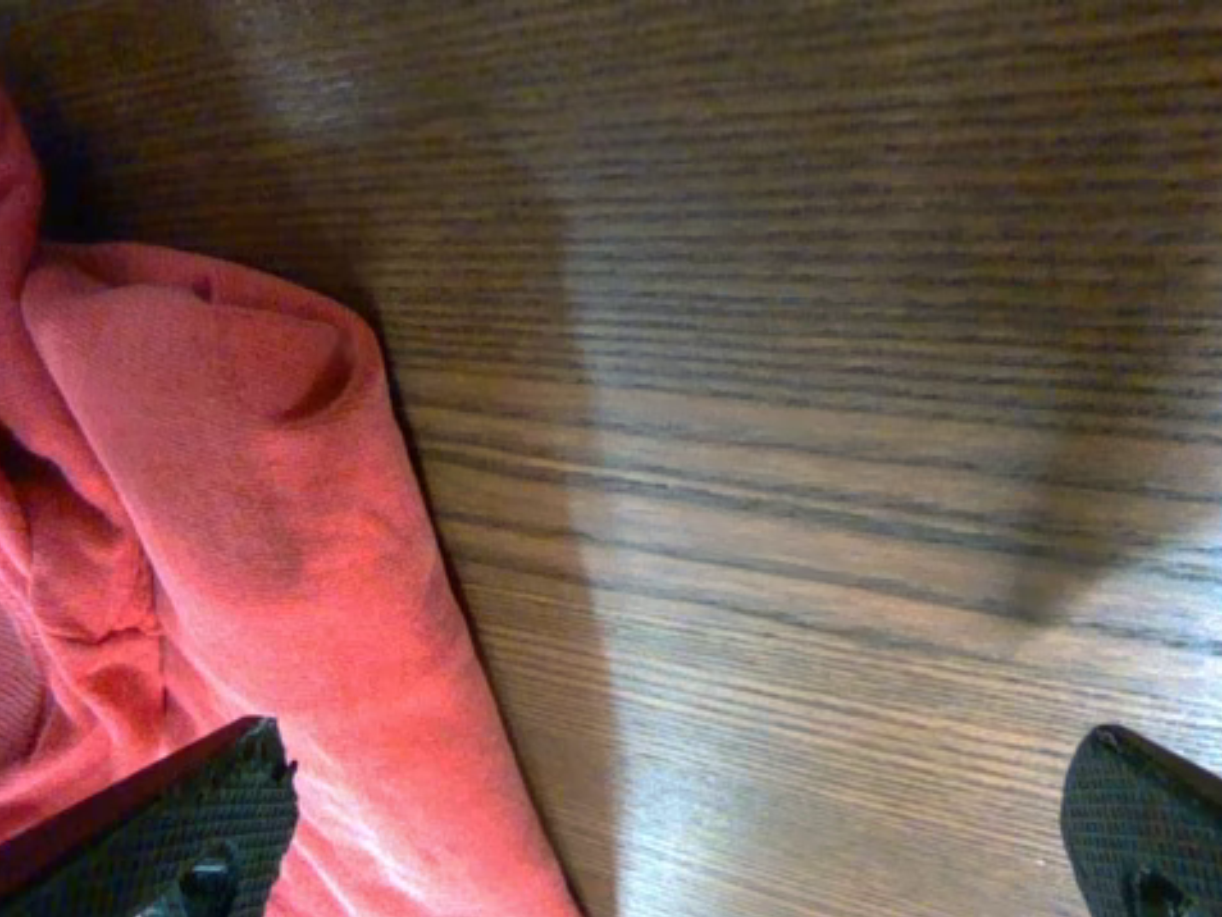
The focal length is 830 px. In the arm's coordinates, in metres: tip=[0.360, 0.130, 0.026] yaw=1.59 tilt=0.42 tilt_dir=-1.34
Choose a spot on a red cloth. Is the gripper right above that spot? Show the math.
Red cloth: pixel (108, 344)
Going straight down, the gripper lands at: (778, 582)
Gap right in the image ≈ -0.090 m
Gap up in the image ≈ 0.034 m
Image right, in the arm's axes = (cos(yaw), sin(yaw)) = (cos(1.59), sin(1.59)) = (-0.019, 1.000)
Image up, in the arm's axes = (-sin(yaw), cos(yaw)) = (-1.000, -0.019)
Move = gap right * image right + gap up * image up = -0.090 * (-0.019, 1.000) + 0.034 * (-1.000, -0.019) = (-0.032, -0.091) m
Target = tip + move = (0.360, 0.130) + (-0.032, -0.091) = (0.328, 0.039) m
Length of the move = sqrt((-0.032)^2 + (-0.091)^2) = 0.096 m
Lined up (within 0.02 m)? 0.096 >= 0.02, so no
